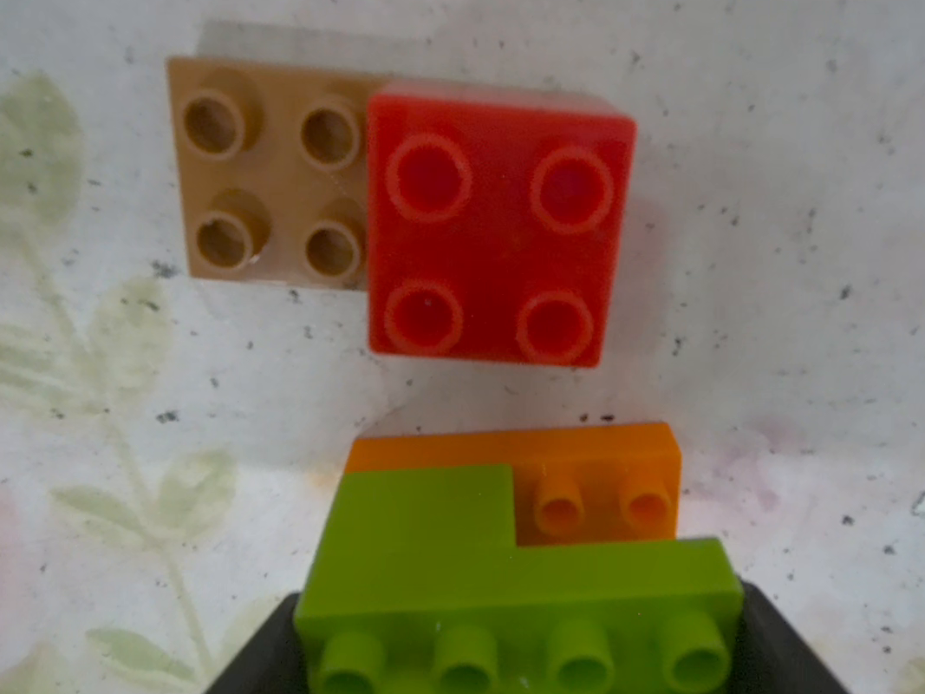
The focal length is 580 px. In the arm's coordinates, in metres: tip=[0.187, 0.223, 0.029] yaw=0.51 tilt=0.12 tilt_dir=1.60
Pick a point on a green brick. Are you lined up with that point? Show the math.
Green brick: pixel (482, 648)
Where the gripper would land: (515, 620)
Offset right in the picture ≈ -0.005 m
Offset up in the picture ≈ 0.009 m (as if seen from straight overhead; perspective puts the point's pixel below the landing spot)
Picture right, in the arm's axes = (cos(yaw), sin(yaw)) = (cos(0.51), sin(0.51)) = (0.873, 0.488)
Picture up, in the arm's axes = (-sin(yaw), cos(yaw)) = (-0.488, 0.873)
Move = offset right * picture right + offset up * picture up = -0.005 * (0.873, 0.488) + 0.009 * (-0.488, 0.873) = (-0.009, 0.005) m
Goal = tip + move = (0.187, 0.223) + (-0.009, 0.005) = (0.178, 0.228) m
Distance to move = sqrt((-0.009)^2 + 0.005^2) = 0.010 m
Lined up (within 0.02 m)? 0.010 < 0.02, so yes
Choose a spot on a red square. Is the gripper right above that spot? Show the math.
Red square: pixel (499, 171)
Where the gripper would land: (515, 620)
Offset right in the picture ≈ -0.003 m
Offset up in the picture ≈ 0.069 m
Picture right, in the arm's axes = (cos(yaw), sin(yaw)) = (cos(0.51), sin(0.51)) = (0.873, 0.488)
Picture up, in the arm's axes = (-sin(yaw), cos(yaw)) = (-0.488, 0.873)
Move = offset right * picture right + offset up * picture up = -0.003 * (0.873, 0.488) + 0.069 * (-0.488, 0.873) = (-0.036, 0.059) m
Goal = tip + move = (0.187, 0.223) + (-0.036, 0.059) = (0.151, 0.282) m
Distance to move = sqrt((-0.036)^2 + 0.059^2) = 0.069 m
Lined up (within 0.02 m)? 0.069 >= 0.02, so no
